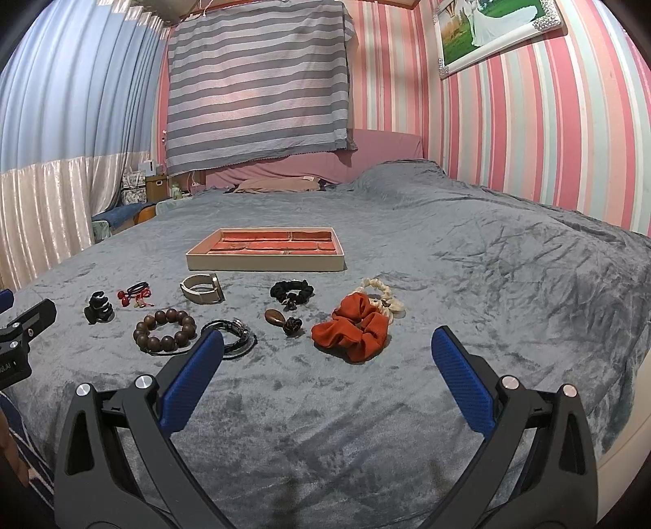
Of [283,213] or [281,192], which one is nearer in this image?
[283,213]

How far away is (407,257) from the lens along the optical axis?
0.548m

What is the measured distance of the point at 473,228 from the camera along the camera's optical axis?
55.8 cm

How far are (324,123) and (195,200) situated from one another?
123.7cm

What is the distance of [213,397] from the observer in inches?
7.88

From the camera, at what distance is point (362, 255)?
22.86 inches

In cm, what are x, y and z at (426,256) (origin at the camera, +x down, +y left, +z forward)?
(-0.7, -23.0, 54.1)

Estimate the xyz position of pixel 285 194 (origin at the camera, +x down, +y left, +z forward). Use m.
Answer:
(-0.444, 0.269, 1.671)

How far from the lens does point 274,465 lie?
0.145 m

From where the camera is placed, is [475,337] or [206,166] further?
[206,166]

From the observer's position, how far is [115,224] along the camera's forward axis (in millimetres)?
1465

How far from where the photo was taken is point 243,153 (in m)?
1.980

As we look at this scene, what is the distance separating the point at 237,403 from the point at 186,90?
2.600 meters

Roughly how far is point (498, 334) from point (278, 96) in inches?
88.92

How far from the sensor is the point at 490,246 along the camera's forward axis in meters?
0.477

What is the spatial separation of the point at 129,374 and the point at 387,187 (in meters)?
1.373

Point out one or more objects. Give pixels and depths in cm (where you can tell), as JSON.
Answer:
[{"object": "cream scrunchie", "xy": [379, 294], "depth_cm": 41.4}, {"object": "orange scrunchie", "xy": [351, 328], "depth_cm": 27.0}, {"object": "beige watch band", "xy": [202, 288]}, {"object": "brown pendant", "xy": [281, 318], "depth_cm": 34.3}, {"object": "black scrunchie", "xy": [292, 291]}, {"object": "black cord bracelet", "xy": [230, 328]}]

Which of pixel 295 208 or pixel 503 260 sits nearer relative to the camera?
pixel 503 260
